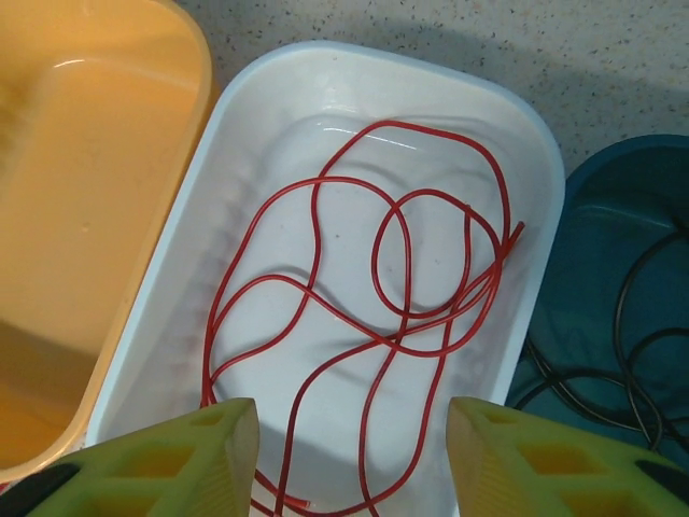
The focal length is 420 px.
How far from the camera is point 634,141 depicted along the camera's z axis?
0.181 meters

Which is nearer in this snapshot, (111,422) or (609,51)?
(111,422)

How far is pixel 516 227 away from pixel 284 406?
0.155 m

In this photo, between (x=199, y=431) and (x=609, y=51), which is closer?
(x=199, y=431)

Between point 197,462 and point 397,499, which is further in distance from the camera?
point 397,499

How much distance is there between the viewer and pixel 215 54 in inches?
10.82

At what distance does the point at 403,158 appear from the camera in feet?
0.808

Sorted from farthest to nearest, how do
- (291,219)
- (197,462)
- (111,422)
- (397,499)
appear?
(291,219) → (397,499) → (111,422) → (197,462)

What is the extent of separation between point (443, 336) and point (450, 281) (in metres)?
0.031

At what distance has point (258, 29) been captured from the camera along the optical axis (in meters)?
0.275

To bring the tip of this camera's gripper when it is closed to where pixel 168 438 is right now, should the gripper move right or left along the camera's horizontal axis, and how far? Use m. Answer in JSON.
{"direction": "left", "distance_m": 0.032}

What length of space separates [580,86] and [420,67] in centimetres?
12.7

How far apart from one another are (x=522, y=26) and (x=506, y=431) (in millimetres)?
272

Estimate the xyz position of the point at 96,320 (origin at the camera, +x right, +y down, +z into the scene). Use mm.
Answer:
(-151, 35, 253)

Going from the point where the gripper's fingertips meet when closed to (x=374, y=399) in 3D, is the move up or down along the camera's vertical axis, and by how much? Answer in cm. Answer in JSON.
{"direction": "down", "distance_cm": 4.0}

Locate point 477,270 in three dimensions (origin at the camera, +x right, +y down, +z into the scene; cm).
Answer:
(7.2, 0.4, 23.1)

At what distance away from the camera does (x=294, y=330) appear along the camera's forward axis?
0.242 meters

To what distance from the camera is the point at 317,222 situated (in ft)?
0.814

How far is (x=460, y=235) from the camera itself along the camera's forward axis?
0.780ft

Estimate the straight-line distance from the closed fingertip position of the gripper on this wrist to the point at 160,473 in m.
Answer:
0.039

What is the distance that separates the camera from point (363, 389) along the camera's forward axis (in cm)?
23.4

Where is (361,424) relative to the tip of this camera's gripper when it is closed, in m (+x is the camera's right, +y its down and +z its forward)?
(0.007, 0.054, 0.137)

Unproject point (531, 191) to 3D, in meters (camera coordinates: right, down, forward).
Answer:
(0.084, -0.032, 0.190)

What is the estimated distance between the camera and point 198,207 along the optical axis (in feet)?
0.669

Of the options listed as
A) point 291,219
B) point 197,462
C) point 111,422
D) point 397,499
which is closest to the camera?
point 197,462

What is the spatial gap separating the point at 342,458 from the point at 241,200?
0.153 meters

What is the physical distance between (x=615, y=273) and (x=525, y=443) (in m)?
0.203
